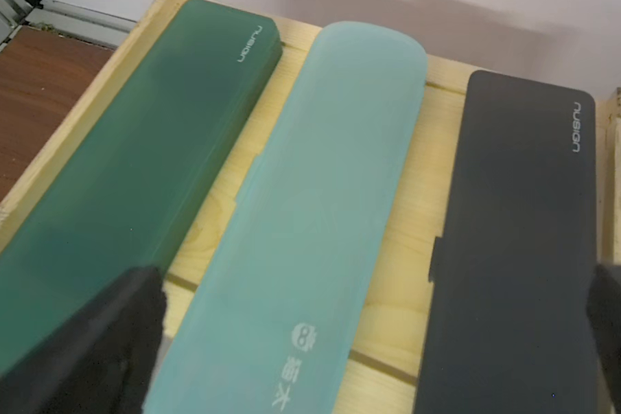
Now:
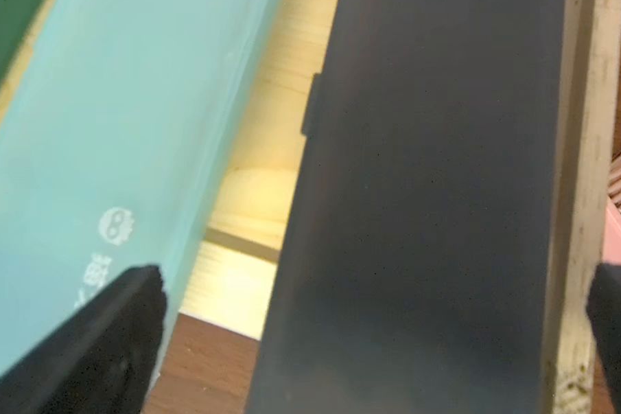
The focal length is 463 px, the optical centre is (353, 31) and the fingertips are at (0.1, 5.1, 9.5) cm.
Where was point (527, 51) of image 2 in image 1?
[565, 237]
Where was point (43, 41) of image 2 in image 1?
[241, 199]
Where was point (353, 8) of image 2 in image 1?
[460, 192]
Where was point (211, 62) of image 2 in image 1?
[360, 224]
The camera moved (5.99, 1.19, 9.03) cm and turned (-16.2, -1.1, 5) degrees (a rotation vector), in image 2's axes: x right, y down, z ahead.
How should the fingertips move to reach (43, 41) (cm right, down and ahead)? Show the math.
In image 1: (241, 199)
Lens distortion: small
Without the rotation = (241, 199) rotated by (16.2, 1.1, -5) degrees = (265, 69)
Disparity in x = 265 − 43 = 222 px
Pixels from centre = 265 − 353 = -88 px
Depth = (focal length × move right − pixels from centre × move ahead) ÷ disparity = (463 × 5.99 − (-88) × 9.03) ÷ 222 = (2773.37 − (-794.64)) ÷ 222 = 3568.01 ÷ 222 = 16.1 cm
Right of the camera = (x − centre x) × depth ÷ focal length = (43 − 353) × 16.1 ÷ 463 = -10.8 cm
Down from the camera = (y − centre y) × depth ÷ focal length = (41 − 31) × 16.1 ÷ 463 = 0.3 cm
Offset = (right, down, depth) − fingertips = (-10.8, 0.3, 16.1) − (0.1, 5.1, 9.5) = (-10.9, -4.8, 6.6) cm
Is that point where the fingertips would close? no
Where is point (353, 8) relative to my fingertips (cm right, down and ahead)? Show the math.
In image 1: (460, 192)
Lens distortion: small
Without the rotation = (460, 192) rotated by (16.2, 1.1, -5) degrees = (471, 46)
Disparity in x = 471 − 353 = 118 px
Pixels from centre = 471 − 353 = 118 px
Depth = (focal length × move right − pixels from centre × move ahead) ÷ disparity = (463 × 5.99 − 118 × 9.03) ÷ 118 = (2773.37 − 1065.54) ÷ 118 = 1707.83 ÷ 118 = 14.5 cm
Right of the camera = (x − centre x) × depth ÷ focal length = (353 − 353) × 14.5 ÷ 463 = 0.0 cm
Down from the camera = (y − centre y) × depth ÷ focal length = (8 − 31) × 14.5 ÷ 463 = -0.7 cm
Offset = (right, down, depth) − fingertips = (0.0, -0.7, 14.5) − (0.1, 5.1, 9.5) = (-0.1, -5.8, 5.0) cm
Is that point where the fingertips would close? no
